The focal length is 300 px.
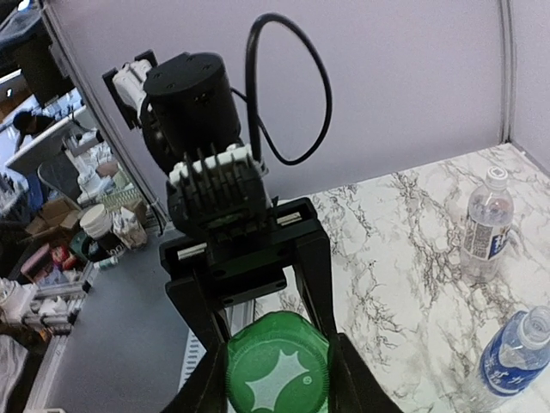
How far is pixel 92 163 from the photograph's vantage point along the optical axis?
1.164 meters

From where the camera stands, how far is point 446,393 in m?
0.284

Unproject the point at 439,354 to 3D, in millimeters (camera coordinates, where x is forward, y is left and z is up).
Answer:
(330, -241, -209)

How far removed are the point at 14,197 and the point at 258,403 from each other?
3.365 meters

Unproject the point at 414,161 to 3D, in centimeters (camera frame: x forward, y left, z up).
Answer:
(71.8, -39.1, 11.3)

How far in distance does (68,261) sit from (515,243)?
270.2 cm

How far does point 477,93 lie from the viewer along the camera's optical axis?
0.595 metres

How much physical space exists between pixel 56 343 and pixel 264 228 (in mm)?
758

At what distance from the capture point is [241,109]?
644mm

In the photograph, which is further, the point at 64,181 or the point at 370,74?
the point at 64,181

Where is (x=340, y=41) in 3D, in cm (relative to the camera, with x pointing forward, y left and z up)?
(55.3, -15.5, 34.3)

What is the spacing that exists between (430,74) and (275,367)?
0.724 meters

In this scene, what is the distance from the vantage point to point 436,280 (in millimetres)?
422

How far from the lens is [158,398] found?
0.408 metres

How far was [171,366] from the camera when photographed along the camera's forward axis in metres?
0.455

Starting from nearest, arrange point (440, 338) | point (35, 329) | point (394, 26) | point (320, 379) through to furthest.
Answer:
point (320, 379) → point (440, 338) → point (394, 26) → point (35, 329)

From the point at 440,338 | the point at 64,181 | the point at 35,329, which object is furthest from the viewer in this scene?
the point at 64,181

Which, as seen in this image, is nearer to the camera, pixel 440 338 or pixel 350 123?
pixel 440 338

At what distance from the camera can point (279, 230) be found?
17.5 centimetres

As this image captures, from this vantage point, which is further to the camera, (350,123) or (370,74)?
(350,123)

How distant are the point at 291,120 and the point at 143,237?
497mm

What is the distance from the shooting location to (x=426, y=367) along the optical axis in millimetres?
323

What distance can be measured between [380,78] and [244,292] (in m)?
0.590
